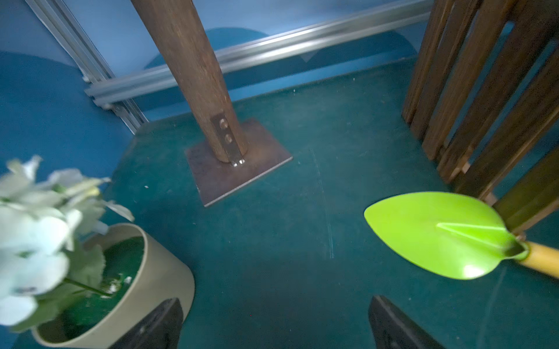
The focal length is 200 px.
**How far does the green trowel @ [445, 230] sit to either side of the jaws, in cm?**
right by 15.2

**Distance between end-effector fingertips and the beige flower pot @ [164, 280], in cm?**
11.2

**Project the fingertip-to-green trowel vector onto the approach axis: how long is it, in cm?**
7.6

